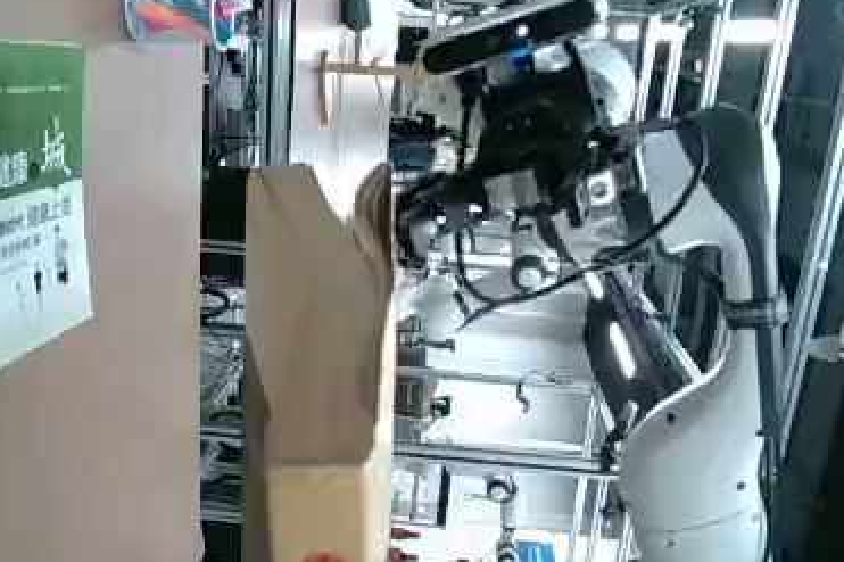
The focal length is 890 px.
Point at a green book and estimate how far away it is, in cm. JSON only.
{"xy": [19, 85], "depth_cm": 64.6}
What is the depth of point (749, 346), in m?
0.625
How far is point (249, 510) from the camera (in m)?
0.140
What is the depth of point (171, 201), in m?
1.165
